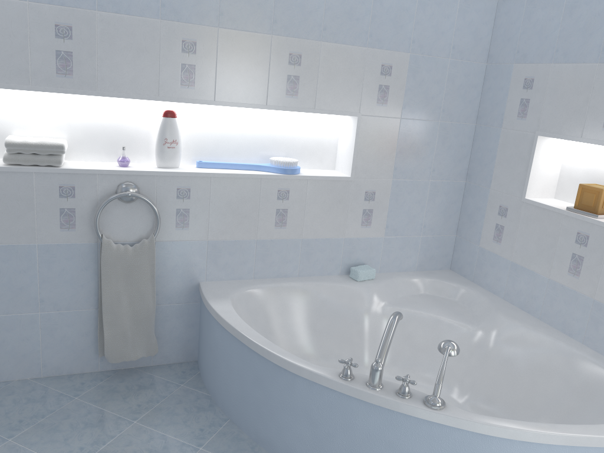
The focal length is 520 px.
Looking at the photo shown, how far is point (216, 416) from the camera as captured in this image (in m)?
2.33

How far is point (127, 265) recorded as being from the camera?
242 centimetres

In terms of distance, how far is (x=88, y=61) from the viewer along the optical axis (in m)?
2.19

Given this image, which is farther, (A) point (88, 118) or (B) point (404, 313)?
(B) point (404, 313)

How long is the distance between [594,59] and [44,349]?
282 centimetres

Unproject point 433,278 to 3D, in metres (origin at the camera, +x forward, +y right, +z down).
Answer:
(3.05, 0.76, 0.30)

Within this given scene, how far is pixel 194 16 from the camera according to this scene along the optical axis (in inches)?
90.4

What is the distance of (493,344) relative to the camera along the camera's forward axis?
8.30 feet

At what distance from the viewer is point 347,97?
8.74 feet

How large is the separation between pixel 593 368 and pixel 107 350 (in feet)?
7.11

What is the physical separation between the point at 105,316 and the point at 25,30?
1.26m

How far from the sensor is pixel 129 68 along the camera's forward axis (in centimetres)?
226

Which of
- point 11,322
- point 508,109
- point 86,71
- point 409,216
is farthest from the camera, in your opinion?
point 409,216

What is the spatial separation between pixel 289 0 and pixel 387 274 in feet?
5.10

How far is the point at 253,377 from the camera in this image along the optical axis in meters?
2.14

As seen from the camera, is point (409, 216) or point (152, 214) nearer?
point (152, 214)

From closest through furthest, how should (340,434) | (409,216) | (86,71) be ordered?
(340,434), (86,71), (409,216)

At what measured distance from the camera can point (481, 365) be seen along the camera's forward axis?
254 centimetres

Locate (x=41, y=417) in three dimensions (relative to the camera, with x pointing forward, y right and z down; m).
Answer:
(2.21, -1.10, 0.81)

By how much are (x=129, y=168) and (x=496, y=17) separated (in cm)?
209

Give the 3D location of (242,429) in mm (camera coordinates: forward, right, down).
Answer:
(2249, -257, 874)

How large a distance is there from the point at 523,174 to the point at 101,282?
7.01 feet

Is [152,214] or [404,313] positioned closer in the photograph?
[152,214]
